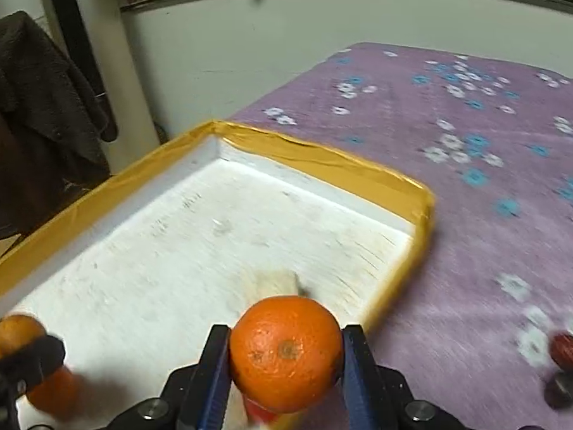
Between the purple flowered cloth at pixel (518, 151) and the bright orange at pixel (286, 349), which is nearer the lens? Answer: bright orange
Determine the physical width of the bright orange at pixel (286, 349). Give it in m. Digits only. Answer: 0.030
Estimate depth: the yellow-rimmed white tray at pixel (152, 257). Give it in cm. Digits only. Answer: 27.4
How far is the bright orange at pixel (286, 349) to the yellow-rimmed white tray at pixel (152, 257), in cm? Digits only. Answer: 20.1
